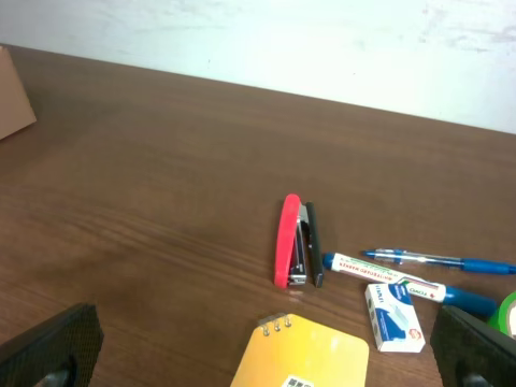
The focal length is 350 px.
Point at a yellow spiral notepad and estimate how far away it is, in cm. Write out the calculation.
Position in the image: (302, 360)
Edges: (245, 350), (369, 350)
Span in pixels = 369 - 245 = 124 px
Physical span ~ 8.5 cm
Depth = focal length * physical span / span in pixels = 350 * 8.5 / 124 = 24.0 cm
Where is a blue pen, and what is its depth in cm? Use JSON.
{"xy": [443, 261], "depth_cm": 31.6}
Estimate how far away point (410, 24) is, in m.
0.508
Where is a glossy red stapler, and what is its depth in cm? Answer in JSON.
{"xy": [292, 242], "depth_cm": 30.9}
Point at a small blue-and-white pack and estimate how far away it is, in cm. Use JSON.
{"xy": [394, 315], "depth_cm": 25.8}
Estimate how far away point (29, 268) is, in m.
0.297
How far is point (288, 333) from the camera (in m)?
0.246
